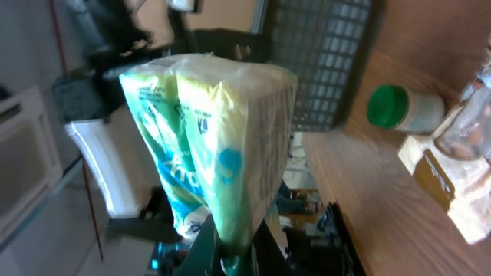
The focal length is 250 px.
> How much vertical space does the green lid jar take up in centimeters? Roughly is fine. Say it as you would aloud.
eight centimetres
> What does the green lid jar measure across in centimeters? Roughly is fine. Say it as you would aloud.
six centimetres
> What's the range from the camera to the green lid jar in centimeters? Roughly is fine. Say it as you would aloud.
thirty-five centimetres
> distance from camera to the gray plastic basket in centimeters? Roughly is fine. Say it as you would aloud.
fifty-six centimetres
